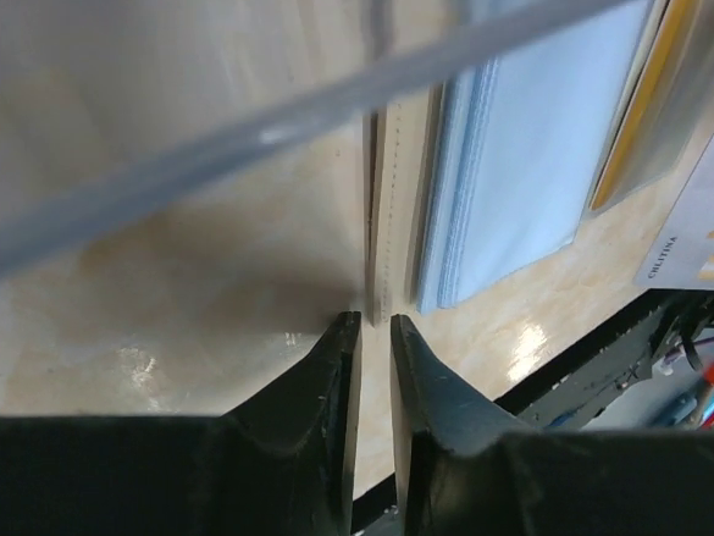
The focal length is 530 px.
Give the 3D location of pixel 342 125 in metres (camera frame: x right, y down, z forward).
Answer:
(-0.003, -0.029, 0.108)

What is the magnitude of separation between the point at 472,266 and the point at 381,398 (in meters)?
0.066

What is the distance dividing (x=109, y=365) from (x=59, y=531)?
87mm

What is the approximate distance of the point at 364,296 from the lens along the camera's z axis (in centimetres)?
14.8

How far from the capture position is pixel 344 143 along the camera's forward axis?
11.1cm

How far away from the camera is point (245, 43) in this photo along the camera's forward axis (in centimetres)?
8.6

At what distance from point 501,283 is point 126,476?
178 millimetres

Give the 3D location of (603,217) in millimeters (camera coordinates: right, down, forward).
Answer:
(103, -21, 217)

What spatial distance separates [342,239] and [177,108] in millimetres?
53

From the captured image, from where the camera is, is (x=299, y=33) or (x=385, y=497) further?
(x=385, y=497)

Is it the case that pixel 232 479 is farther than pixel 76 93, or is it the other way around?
pixel 76 93

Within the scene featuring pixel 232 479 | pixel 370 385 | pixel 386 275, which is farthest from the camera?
pixel 370 385

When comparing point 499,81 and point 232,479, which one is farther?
point 499,81

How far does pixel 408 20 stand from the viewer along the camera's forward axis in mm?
101

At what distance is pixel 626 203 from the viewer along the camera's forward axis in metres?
0.222

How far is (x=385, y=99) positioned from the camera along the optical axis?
10.9cm

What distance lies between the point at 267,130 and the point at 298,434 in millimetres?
56

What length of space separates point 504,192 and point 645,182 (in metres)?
0.095

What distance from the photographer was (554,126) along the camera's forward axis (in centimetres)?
13.8

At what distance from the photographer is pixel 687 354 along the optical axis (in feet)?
1.282

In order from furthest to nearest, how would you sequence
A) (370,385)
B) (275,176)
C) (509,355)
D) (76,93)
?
(509,355)
(370,385)
(275,176)
(76,93)

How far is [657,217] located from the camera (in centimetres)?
25.8

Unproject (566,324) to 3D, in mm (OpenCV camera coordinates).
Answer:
(109, 29, 271)
